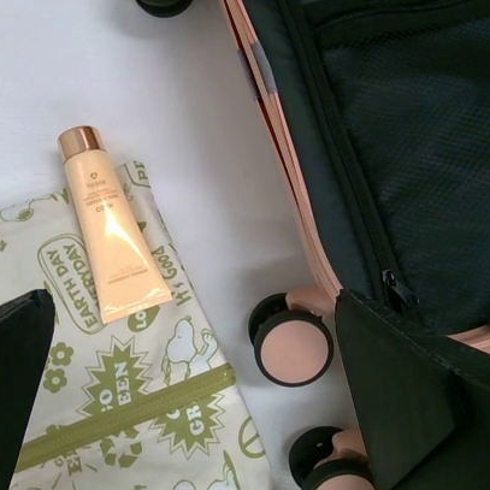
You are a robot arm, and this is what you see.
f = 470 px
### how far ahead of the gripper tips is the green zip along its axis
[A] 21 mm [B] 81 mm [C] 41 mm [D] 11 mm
C

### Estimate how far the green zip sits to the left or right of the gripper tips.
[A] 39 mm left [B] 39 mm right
A

